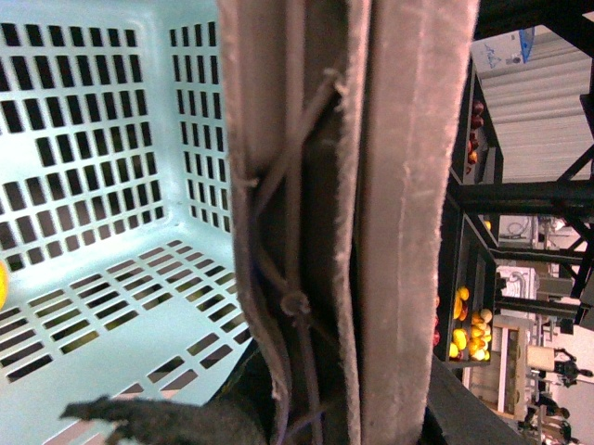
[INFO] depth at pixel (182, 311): 28.4 cm.
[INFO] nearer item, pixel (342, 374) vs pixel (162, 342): Pixel (342, 374).
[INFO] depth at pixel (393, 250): 7.5 cm.
